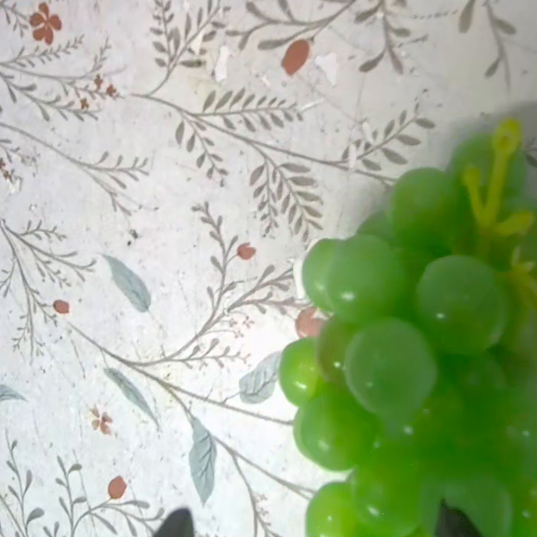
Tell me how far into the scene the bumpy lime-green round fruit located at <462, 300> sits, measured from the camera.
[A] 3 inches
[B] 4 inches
B
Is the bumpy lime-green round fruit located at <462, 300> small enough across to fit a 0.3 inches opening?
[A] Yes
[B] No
B
